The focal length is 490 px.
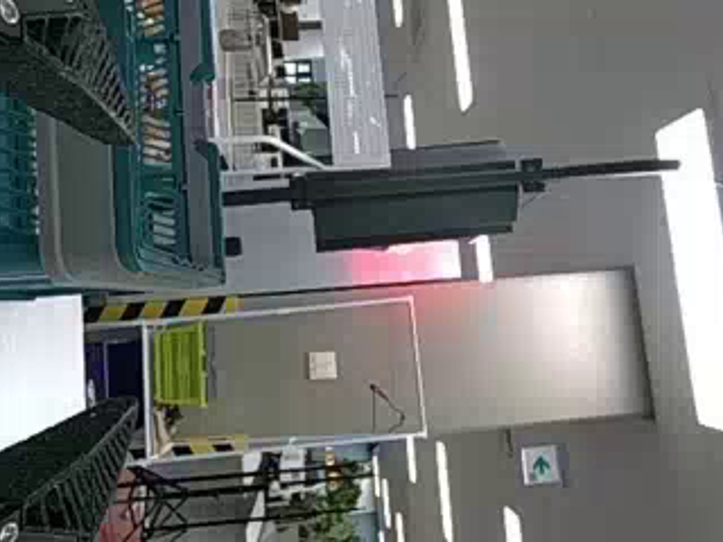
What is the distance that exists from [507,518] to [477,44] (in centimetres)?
403.6

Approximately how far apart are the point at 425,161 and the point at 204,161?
1.211 metres

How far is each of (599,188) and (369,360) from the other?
1.559 metres

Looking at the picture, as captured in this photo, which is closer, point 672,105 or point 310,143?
point 672,105

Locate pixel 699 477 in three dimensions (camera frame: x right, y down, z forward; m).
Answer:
(1.399, 0.860, 2.112)

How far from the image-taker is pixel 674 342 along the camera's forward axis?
2215mm

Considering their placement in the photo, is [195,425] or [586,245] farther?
[586,245]

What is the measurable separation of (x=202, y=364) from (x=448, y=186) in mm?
1181

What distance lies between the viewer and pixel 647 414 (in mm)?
2368

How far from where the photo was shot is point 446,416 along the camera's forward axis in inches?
90.65

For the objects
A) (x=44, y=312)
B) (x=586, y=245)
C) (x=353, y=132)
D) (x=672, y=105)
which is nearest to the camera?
(x=44, y=312)

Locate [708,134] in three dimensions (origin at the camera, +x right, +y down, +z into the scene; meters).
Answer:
(1.302, -0.516, 1.910)

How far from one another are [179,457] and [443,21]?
4943 mm

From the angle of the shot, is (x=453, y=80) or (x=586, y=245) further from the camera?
(x=453, y=80)

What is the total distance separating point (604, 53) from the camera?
8.549 ft

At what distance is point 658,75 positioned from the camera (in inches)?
88.00

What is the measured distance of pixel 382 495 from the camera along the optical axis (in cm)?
643.4

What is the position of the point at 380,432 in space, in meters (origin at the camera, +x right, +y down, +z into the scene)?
(0.083, 0.729, 2.223)

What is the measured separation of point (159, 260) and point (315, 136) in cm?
891.6

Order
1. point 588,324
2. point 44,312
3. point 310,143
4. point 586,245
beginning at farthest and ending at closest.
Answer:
point 310,143
point 586,245
point 588,324
point 44,312

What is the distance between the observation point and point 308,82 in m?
7.951

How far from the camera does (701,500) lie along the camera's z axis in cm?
211.0

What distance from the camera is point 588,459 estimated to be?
2929 millimetres
